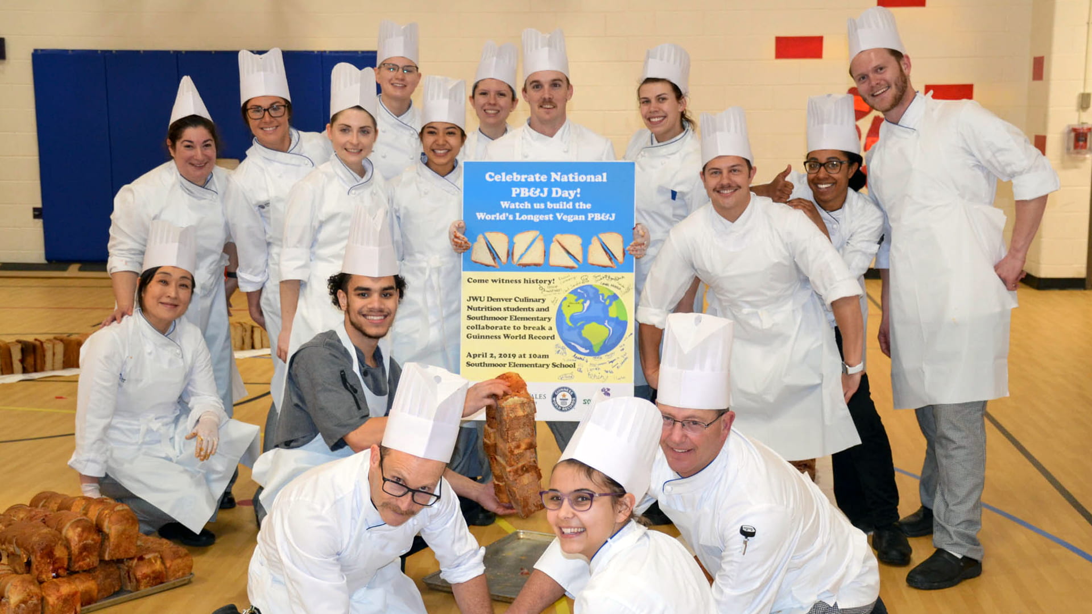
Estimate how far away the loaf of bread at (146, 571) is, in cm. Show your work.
Endpoints: (121, 578), (165, 566)
True size ≈ 16.0 cm
Size in pixels = √((165 − 121)² + (578 − 566)²) = 46 px
Focal length ≈ 1030 px
Depth = focal length × true size / size in pixels = 1030 × 16.0 / 46 = 358.3 cm
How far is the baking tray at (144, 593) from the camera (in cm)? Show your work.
Endpoints: (80, 608), (193, 576)
True size ≈ 41.0 cm
Size in pixels = √((193 − 80)² + (608 − 576)²) = 117 px
Depth = focal length × true size / size in pixels = 1030 × 41.0 / 117 = 360.9 cm
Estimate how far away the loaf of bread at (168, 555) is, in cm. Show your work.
Endpoints: (143, 535), (186, 576)
True size ≈ 21.6 cm
Size in pixels = √((186 − 143)² + (576 − 535)²) = 59 px
Depth = focal length × true size / size in pixels = 1030 × 21.6 / 59 = 377.1 cm
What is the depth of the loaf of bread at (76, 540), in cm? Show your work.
Endpoints: (63, 510), (92, 569)
True size ≈ 22.4 cm
Size in pixels = √((92 − 63)² + (569 − 510)²) = 66 px
Depth = focal length × true size / size in pixels = 1030 × 22.4 / 66 = 349.6 cm
